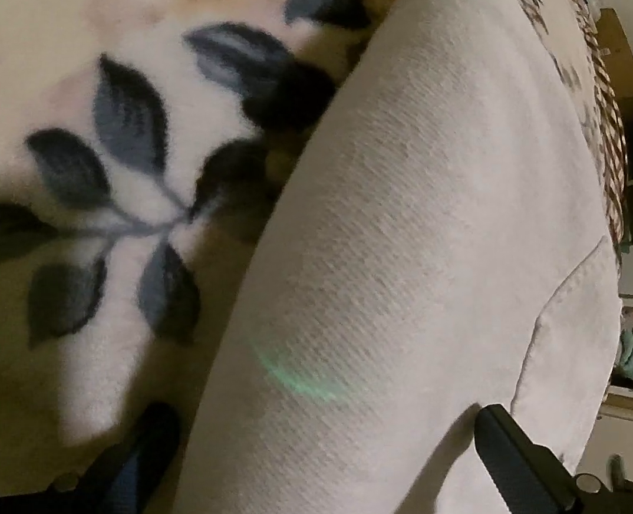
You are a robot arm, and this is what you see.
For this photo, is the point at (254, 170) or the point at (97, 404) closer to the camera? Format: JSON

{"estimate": "point at (97, 404)"}

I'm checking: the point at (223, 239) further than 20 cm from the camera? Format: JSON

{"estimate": false}

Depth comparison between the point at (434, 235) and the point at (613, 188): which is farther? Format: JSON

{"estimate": "point at (613, 188)"}

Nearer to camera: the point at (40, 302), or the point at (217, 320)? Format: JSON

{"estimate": "point at (40, 302)"}

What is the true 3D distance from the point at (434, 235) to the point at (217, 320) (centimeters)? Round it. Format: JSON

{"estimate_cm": 6}

